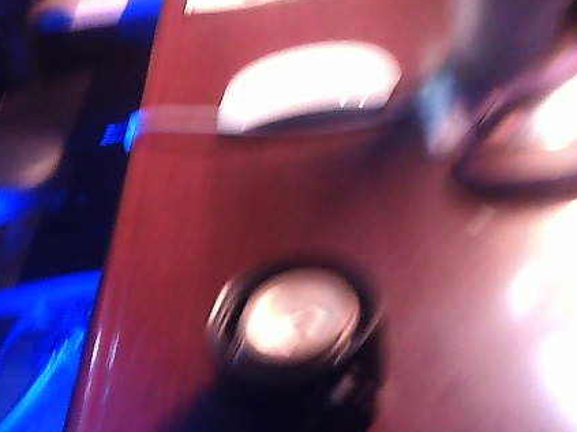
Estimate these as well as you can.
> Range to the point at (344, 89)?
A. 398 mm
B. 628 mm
A
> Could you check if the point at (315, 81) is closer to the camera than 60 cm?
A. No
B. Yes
B
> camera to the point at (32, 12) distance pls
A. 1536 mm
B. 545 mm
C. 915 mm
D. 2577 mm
C
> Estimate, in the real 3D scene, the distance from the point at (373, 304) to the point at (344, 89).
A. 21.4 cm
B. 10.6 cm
A
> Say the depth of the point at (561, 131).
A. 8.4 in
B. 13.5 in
B
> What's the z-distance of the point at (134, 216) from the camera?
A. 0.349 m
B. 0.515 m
A
